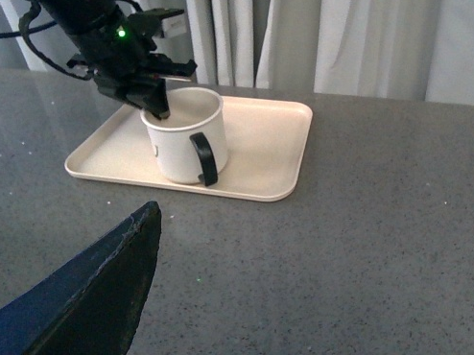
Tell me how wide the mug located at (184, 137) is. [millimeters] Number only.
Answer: 86
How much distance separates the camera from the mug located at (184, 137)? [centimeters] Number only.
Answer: 42.1
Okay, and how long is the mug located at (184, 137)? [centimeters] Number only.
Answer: 12.1
